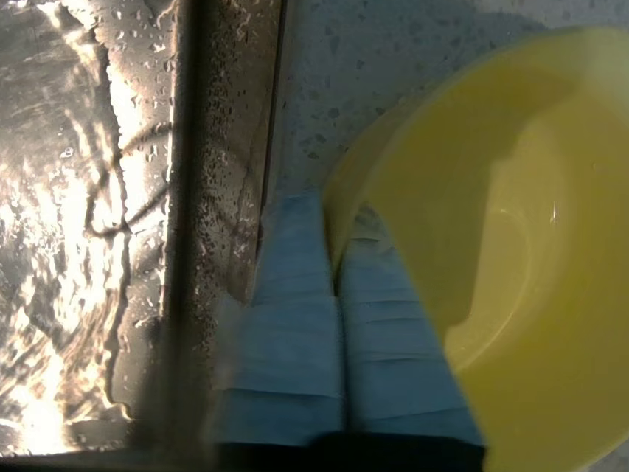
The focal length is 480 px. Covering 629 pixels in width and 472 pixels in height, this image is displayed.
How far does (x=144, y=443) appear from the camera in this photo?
1.233ft

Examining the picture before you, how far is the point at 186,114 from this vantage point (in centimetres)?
34.8

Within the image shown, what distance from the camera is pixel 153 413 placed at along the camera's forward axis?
0.38 metres

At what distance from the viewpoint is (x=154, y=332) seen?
0.37 meters

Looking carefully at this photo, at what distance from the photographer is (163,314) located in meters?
0.37

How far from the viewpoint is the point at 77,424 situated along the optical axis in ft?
1.17

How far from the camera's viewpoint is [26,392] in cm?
34.1
